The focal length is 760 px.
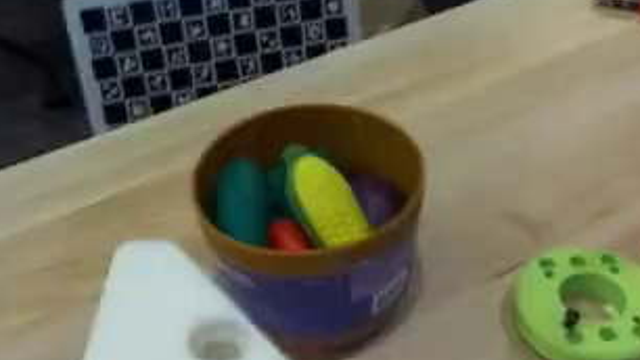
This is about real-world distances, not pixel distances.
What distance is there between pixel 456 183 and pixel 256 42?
1.177m

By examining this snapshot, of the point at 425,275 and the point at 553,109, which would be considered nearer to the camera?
the point at 425,275

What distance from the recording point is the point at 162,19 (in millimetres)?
1635

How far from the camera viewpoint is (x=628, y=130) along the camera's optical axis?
61.4cm

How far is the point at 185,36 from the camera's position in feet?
5.441

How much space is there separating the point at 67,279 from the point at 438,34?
0.428 m

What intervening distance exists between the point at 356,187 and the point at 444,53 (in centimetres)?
29.5

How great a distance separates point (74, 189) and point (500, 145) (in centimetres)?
34.4

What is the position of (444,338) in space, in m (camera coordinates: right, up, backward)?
(0.076, -0.096, -0.468)

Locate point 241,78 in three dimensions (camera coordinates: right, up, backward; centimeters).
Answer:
(-17.8, 23.1, -172.1)

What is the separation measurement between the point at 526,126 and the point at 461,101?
63 mm

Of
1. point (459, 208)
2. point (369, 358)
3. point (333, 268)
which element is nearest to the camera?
point (333, 268)

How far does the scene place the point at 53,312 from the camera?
0.509 metres

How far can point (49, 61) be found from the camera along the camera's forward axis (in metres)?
2.540

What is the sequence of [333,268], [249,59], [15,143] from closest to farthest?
[333,268]
[249,59]
[15,143]

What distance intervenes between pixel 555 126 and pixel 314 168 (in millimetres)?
267

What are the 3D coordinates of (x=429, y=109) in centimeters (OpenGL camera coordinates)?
(9.5, 6.1, -65.8)

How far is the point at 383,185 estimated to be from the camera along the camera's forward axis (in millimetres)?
483

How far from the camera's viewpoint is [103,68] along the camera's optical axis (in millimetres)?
1660

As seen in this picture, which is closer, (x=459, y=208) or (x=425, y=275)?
(x=425, y=275)

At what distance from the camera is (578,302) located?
1.570 ft

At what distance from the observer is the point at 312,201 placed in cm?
44.0

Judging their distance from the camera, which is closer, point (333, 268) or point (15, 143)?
point (333, 268)
